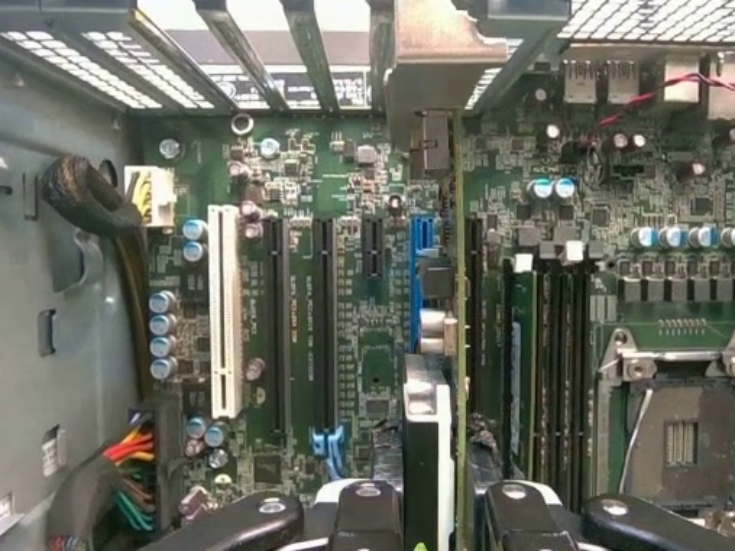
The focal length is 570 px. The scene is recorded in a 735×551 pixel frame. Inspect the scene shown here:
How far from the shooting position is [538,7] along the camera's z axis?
131 millimetres

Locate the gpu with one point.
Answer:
(436,396)

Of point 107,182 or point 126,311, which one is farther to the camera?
point 126,311

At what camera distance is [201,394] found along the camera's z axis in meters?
0.242

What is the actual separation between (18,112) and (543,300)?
198 mm

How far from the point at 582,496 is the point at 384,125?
18.3 centimetres

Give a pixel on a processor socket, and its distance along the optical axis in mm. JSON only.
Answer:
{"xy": [679, 424], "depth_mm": 243}

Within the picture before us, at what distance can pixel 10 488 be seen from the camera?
16.8 cm

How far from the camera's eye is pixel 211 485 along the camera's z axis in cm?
24.8

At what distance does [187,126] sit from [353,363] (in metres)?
0.121

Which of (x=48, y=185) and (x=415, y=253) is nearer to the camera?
(x=48, y=185)

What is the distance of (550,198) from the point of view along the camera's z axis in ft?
0.788

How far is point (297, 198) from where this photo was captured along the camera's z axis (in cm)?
24.2

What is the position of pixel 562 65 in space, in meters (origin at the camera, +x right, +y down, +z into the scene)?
(0.078, -0.084, 0.223)

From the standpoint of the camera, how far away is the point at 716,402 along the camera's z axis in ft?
0.795

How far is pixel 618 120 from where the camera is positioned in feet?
0.769

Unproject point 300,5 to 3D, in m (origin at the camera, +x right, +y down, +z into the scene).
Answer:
(-0.016, -0.063, 0.133)

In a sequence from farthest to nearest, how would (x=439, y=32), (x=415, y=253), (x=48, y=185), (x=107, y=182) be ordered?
(x=415, y=253)
(x=107, y=182)
(x=48, y=185)
(x=439, y=32)

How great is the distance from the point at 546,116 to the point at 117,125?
6.90 inches
